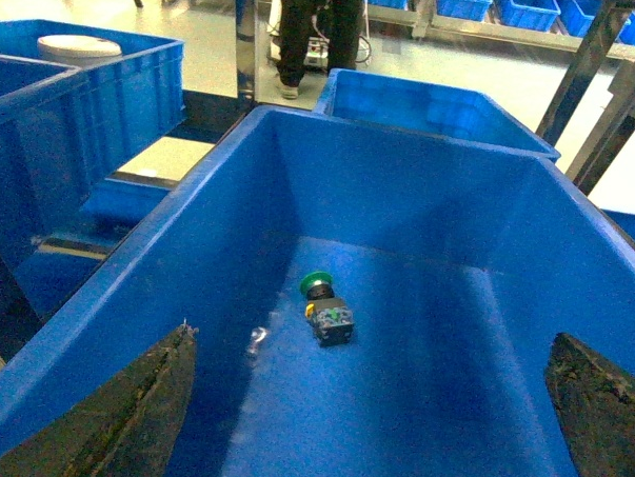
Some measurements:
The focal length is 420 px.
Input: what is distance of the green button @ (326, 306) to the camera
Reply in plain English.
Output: 427 mm, roughly.
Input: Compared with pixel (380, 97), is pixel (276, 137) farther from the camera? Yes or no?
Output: no
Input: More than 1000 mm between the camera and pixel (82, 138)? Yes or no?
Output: no
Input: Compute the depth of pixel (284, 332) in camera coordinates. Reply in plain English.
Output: Around 432 mm.
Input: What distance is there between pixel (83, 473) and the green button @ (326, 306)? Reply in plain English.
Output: Around 370 mm.
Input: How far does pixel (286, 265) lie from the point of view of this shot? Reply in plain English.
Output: It's about 525 mm away.
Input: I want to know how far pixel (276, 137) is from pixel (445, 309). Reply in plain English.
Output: It's about 292 mm.
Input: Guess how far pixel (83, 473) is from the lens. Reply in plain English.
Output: The depth is 61 mm.
